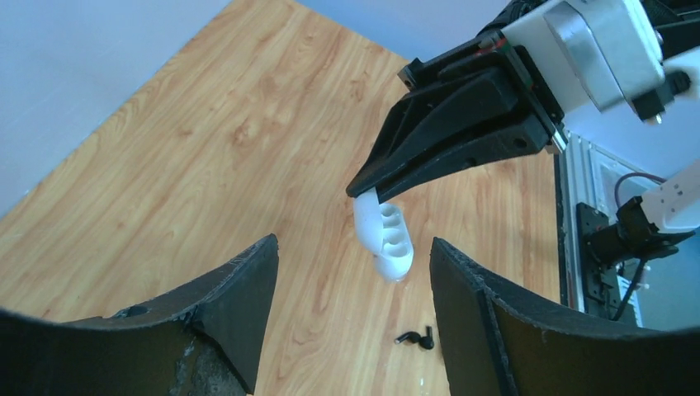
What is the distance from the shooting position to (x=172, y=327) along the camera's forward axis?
0.062m

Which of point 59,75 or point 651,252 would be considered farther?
point 651,252

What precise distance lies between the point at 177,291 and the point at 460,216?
53.5 cm

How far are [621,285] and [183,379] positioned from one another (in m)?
0.757

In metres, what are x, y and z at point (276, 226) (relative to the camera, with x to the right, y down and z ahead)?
(-0.103, 0.032, 0.463)

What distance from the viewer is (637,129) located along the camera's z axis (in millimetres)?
771

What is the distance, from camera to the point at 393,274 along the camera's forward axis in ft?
0.730

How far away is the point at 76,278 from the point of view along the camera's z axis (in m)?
0.360

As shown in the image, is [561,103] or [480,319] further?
[561,103]

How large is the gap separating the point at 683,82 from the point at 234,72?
0.558 m

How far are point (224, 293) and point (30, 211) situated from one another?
0.426 meters

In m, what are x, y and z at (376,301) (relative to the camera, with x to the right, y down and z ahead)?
(0.025, 0.129, 0.460)

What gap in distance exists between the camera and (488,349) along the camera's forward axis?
0.271 feet

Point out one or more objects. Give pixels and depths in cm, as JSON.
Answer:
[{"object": "case", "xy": [385, 237], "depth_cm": 23.1}]

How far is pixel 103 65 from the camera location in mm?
409

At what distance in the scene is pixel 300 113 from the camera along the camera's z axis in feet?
1.870

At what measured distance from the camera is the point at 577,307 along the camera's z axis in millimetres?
570

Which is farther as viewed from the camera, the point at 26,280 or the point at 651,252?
the point at 651,252
